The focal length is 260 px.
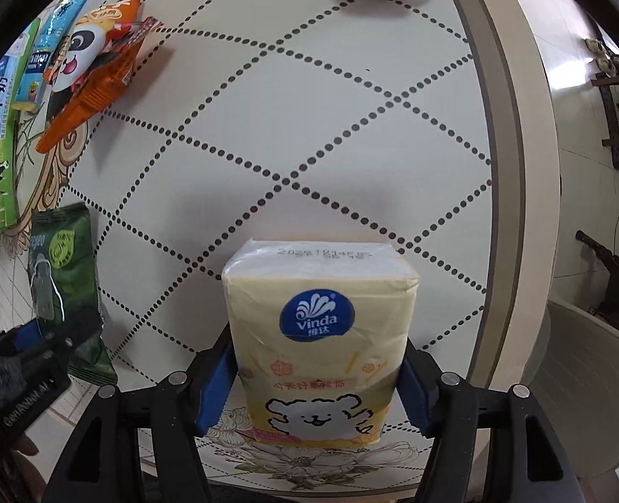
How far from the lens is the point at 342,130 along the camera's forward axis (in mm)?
97

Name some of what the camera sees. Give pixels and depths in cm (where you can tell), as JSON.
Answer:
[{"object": "white chair", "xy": [590, 394]}, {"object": "long blue sachet", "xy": [56, 26]}, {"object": "yellow Vinda tissue pack", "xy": [321, 336], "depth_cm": 7.7}, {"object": "orange panda snack bag", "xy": [91, 69]}]

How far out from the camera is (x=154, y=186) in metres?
0.109

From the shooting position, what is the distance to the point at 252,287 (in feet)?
0.245

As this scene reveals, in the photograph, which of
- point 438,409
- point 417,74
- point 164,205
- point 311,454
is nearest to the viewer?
point 438,409

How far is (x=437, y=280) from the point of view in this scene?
11.0 cm

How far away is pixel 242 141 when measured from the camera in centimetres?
10.1

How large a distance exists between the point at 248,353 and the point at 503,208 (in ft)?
0.415

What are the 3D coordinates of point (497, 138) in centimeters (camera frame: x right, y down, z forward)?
(8.6, -5.3, 8.9)

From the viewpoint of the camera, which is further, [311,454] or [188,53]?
[311,454]

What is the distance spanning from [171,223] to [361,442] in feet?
0.448

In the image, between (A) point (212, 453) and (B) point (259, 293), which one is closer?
(B) point (259, 293)

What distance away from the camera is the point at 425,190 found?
0.328 feet

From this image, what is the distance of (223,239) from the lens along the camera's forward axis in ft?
0.372

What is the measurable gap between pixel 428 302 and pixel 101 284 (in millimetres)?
194

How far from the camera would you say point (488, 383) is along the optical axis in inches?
4.90

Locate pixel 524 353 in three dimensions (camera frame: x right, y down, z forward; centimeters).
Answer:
(14.0, 6.5, 11.6)

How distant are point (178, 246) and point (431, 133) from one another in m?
0.127
